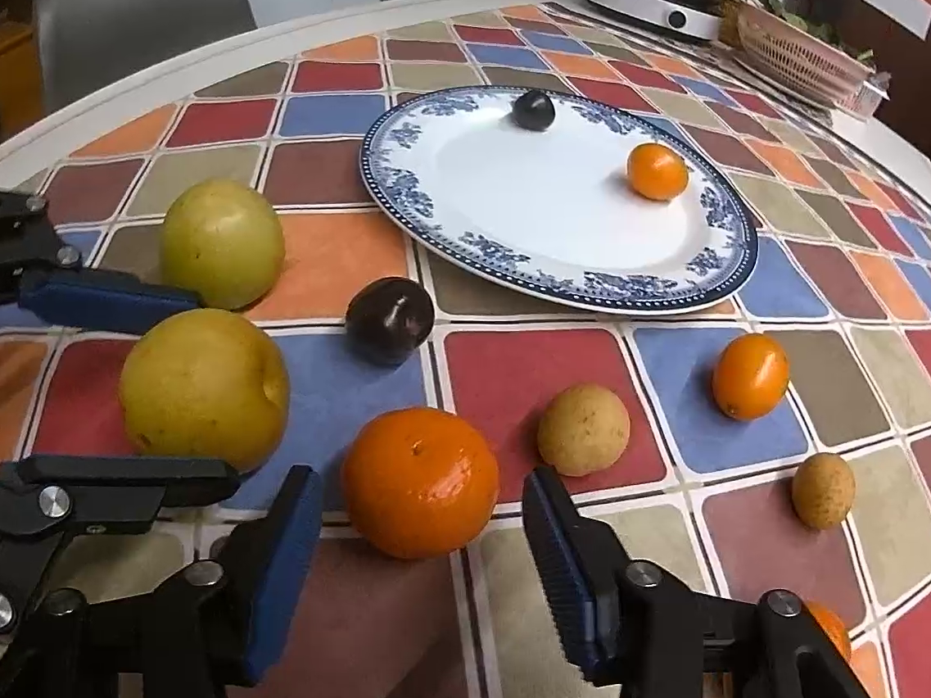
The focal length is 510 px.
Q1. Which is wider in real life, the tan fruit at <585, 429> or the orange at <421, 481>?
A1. orange

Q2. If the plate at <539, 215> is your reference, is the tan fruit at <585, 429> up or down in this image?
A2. down

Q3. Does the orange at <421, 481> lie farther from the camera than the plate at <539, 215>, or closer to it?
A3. closer

